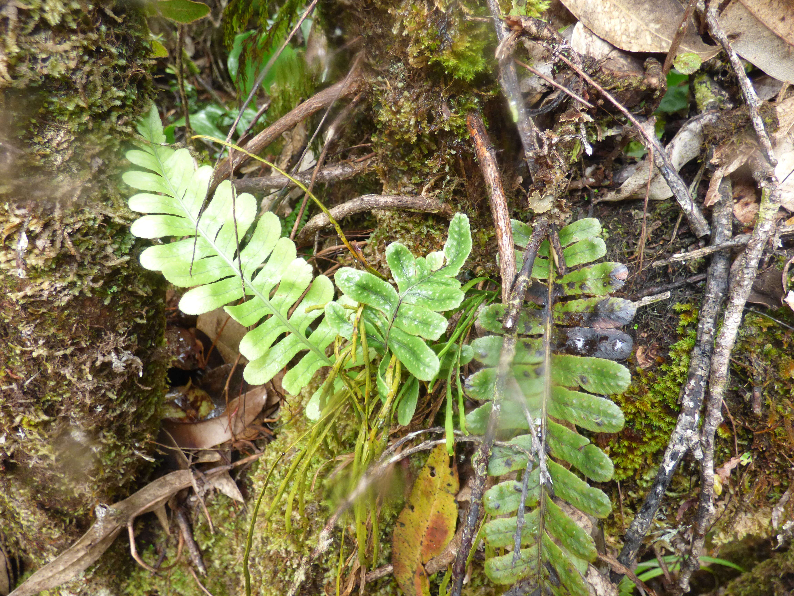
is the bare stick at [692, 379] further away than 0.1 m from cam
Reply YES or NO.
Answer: YES.
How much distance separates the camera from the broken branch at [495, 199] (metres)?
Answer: About 0.250 m.
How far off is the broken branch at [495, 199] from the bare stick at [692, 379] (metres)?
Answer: About 0.129 m.
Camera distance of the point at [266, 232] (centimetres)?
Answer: About 26.4 cm.
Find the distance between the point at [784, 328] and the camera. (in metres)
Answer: About 0.249 m.
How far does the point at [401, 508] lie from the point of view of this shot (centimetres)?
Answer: About 27.6 cm.
